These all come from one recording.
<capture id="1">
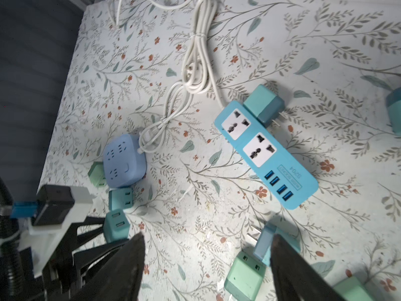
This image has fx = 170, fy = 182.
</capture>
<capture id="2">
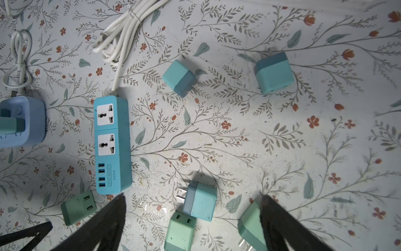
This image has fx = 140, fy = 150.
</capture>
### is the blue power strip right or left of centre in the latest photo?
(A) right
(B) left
B

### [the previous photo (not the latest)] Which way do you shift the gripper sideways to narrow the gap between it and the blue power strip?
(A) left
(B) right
B

